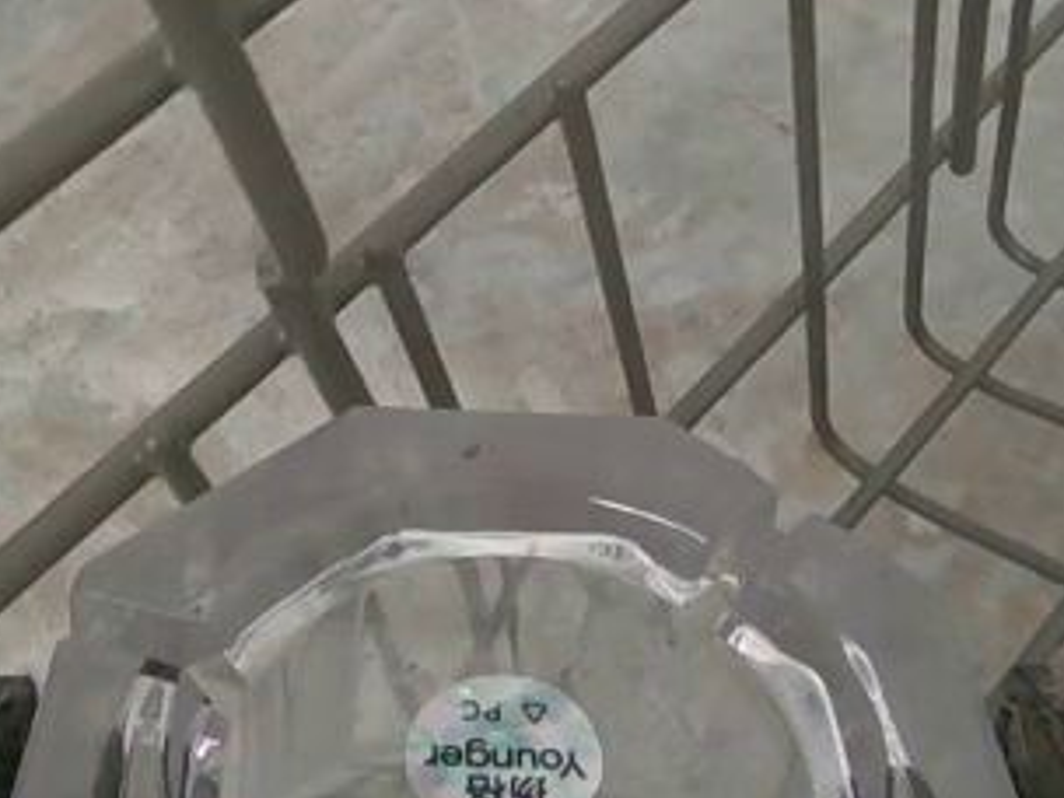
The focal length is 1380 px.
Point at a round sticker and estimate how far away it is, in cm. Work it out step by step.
Location: (502, 757)
Opposite edges: (407, 759), (600, 759)
Size in pixels = 600 - 407 = 193 px
True size ≈ 1.3 cm
Distance = focal length · true size / size in pixels = 1380 · 1.3 / 193 = 9.3 cm
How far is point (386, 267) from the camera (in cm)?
14.2
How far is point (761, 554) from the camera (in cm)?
9.7
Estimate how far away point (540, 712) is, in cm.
9.3
